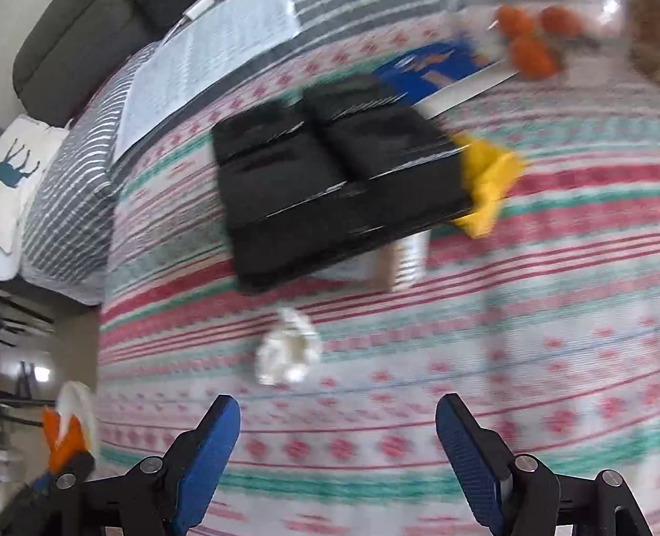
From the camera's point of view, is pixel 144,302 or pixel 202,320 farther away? pixel 144,302
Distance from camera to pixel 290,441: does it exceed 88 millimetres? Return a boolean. True
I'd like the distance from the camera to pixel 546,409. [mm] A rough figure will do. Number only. 116
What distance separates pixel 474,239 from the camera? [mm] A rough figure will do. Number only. 164
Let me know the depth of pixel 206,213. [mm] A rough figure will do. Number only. 268
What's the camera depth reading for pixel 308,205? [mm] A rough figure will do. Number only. 117
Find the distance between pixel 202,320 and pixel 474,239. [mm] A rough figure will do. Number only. 191
